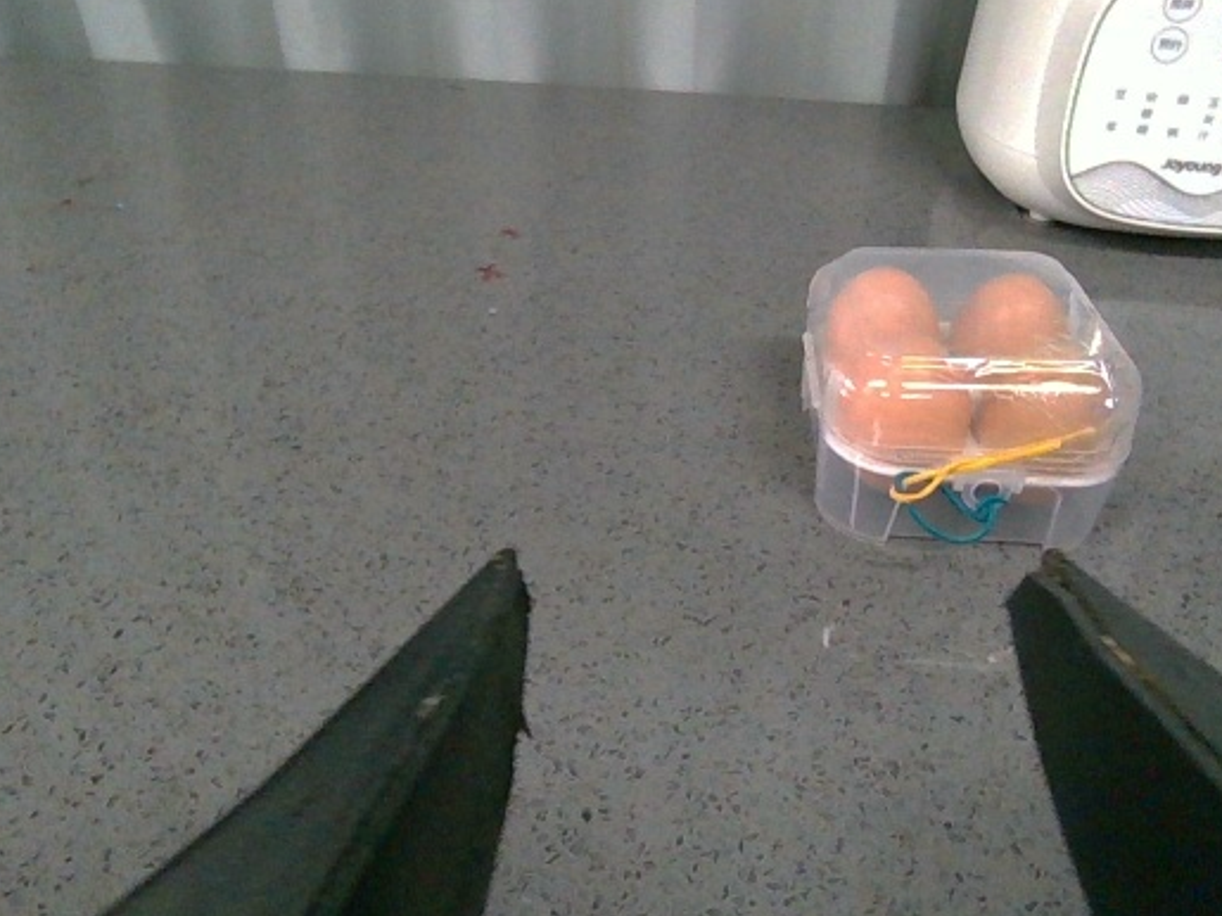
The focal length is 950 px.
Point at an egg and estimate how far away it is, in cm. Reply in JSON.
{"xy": [1012, 316], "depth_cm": 33.1}
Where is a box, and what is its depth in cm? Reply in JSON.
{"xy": [971, 383], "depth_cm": 29.1}
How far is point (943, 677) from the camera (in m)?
0.264
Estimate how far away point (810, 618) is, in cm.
28.1
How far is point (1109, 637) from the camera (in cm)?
8.3
